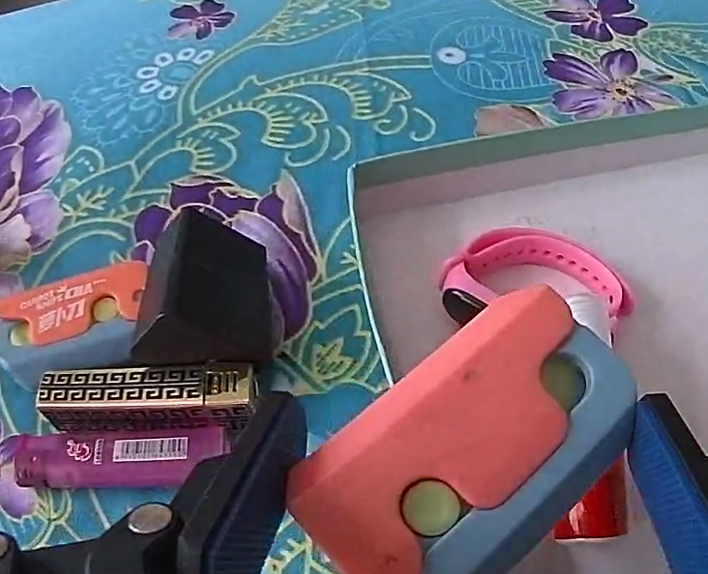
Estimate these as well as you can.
what depth is the spot at pixel (484, 144) at
Give it in millimeters. Reply in plain English.

About 224 mm.

what depth is the spot at pixel (329, 7) at
Give it in millimeters. Reply in plain English.

About 331 mm.

what depth is the spot at pixel (46, 387) at
Give it in millimeters. Reply in plain English.

About 188 mm.

what depth is the spot at pixel (273, 231) at
Give it in millimeters. Reply in plain English.

About 247 mm.

